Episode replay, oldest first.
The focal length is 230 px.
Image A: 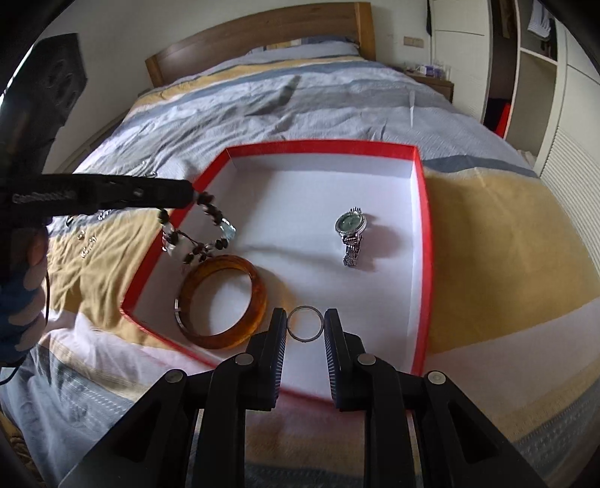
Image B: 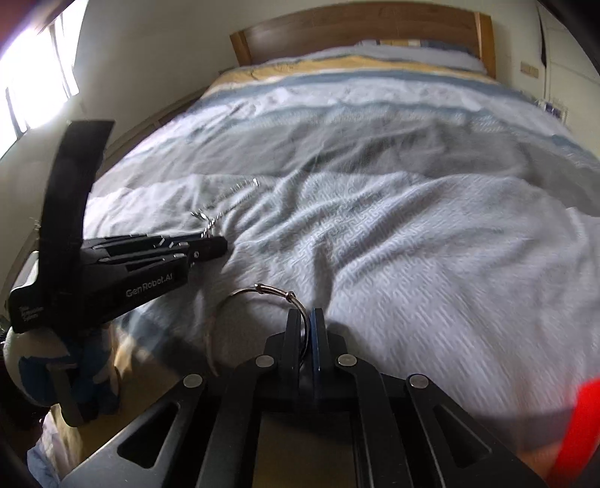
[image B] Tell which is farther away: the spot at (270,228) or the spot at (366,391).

the spot at (270,228)

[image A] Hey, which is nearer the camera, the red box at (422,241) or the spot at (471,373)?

the spot at (471,373)

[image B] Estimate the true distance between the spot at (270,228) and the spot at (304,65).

48.2 inches

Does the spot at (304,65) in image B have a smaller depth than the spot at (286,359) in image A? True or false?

false

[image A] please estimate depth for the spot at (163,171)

12.5 inches

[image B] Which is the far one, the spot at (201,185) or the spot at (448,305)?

the spot at (201,185)

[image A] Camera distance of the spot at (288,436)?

3.8 inches

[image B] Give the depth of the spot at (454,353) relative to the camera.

3.5 inches

